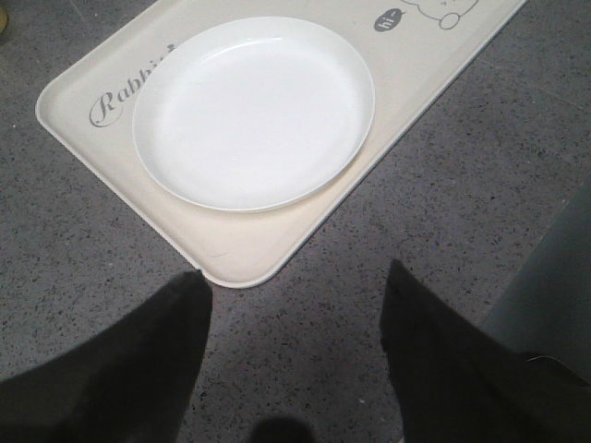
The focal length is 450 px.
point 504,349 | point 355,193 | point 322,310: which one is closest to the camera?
point 504,349

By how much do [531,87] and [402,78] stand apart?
0.314 ft

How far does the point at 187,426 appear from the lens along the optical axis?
0.26m

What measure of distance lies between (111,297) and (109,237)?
4.6 cm

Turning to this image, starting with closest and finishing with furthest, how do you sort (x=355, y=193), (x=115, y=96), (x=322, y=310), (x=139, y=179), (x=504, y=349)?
(x=504, y=349) < (x=322, y=310) < (x=355, y=193) < (x=139, y=179) < (x=115, y=96)

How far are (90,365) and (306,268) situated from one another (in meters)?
0.23

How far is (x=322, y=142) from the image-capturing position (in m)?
0.34

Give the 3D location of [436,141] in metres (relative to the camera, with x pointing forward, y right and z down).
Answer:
(0.333, 0.103, -0.044)

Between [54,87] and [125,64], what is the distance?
0.06m

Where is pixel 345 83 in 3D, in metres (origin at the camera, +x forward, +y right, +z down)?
(0.359, 0.039, -0.093)

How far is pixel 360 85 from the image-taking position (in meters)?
0.35

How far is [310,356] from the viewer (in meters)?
0.27

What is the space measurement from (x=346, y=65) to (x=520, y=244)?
0.18m

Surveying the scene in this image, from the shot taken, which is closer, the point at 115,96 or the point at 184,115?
the point at 184,115

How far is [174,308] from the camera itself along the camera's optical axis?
9.6 centimetres

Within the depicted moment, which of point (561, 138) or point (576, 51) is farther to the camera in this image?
point (576, 51)

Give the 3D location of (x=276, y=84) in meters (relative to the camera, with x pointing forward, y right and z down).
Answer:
(0.373, -0.016, -0.096)

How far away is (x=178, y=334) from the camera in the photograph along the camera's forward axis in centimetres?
9.9

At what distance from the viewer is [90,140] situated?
14.58 inches

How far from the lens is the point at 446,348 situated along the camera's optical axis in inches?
3.33

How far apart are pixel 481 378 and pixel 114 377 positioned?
5.9 cm

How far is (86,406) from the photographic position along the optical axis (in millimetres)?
65
